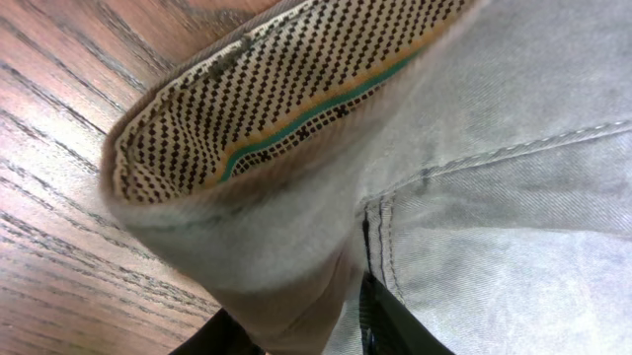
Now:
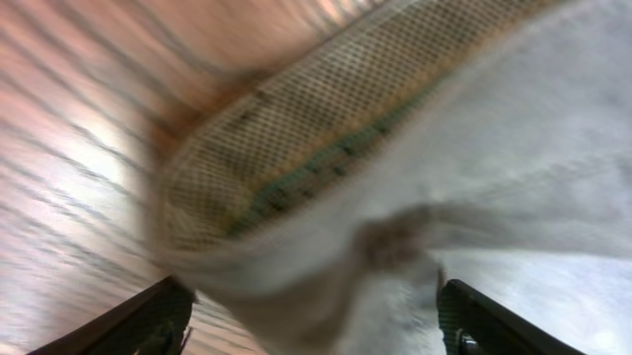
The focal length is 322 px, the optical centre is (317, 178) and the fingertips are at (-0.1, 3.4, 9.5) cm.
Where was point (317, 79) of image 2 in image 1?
[306, 22]
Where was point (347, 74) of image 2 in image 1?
[341, 19]
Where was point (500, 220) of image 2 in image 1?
[504, 190]
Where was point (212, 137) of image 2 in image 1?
[180, 85]
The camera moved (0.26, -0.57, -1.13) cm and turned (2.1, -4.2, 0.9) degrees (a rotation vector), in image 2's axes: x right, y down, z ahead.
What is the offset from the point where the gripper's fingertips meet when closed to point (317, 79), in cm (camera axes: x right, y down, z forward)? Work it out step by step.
Same point in image 1: (306, 22)
Lens distortion: small
With the camera's turn undone = (306, 22) rotated by (-2.1, 4.2, -0.9) degrees = (327, 36)
Parallax in y = 36 - 79 = -43 px
Pixels from centre = 36 - 178 = -142 px
Depth = (focal length * move down - pixels from centre * move ahead) / parallax = (322 * (-0.57) - (-142) * (-1.13)) / (-43) = (-183.54 - 160.46) / (-43) = -344 / (-43) = 8.0 cm
Right of the camera = (x - centre x) * depth / focal length = (317 - 317) * 8.0 / 322 = 0.0 cm
Down from the camera = (y - centre y) * depth / focal length = (79 - 178) * 8.0 / 322 = -2.5 cm
From the fingertips = (right, down, depth) - fingertips = (0.0, -2.5, 8.0) - (-0.1, 3.4, 9.5) = (0.1, -5.9, -1.5) cm
Between the fingers? no
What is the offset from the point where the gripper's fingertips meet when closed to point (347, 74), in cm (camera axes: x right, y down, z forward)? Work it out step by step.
Same point in image 1: (341, 19)
Lens distortion: small
With the camera's turn undone = (341, 19) rotated by (-2.1, 4.2, -0.9) degrees = (362, 32)
Parallax in y = 32 - 74 = -42 px
Pixels from centre = 32 - 178 = -146 px
Depth = (focal length * move down - pixels from centre * move ahead) / parallax = (322 * (-0.57) - (-146) * (-1.13)) / (-42) = (-183.54 - 164.98) / (-42) = -348.52 / (-42) = 8.3 cm
Right of the camera = (x - centre x) * depth / focal length = (347 - 317) * 8.3 / 322 = 0.8 cm
Down from the camera = (y - centre y) * depth / focal length = (74 - 178) * 8.3 / 322 = -2.7 cm
From the fingertips = (right, down, depth) - fingertips = (0.8, -2.7, 8.3) - (-0.1, 3.4, 9.5) = (0.9, -6.1, -1.2) cm
Between the fingers? no
